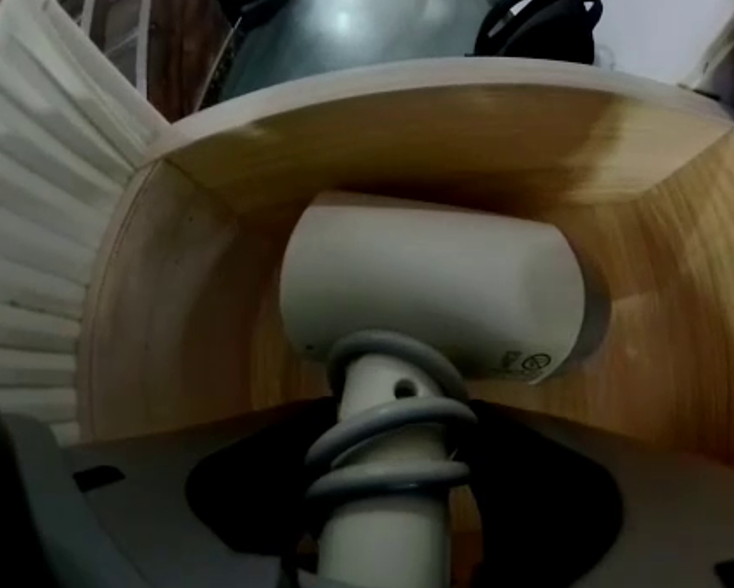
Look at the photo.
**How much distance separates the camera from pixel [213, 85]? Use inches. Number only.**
32.5

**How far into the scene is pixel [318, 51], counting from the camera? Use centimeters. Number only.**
85.8

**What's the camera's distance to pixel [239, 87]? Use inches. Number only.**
34.6

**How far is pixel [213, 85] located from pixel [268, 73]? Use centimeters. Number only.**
23.3

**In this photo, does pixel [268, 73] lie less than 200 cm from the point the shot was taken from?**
Yes.

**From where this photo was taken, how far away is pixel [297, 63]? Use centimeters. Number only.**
85.9

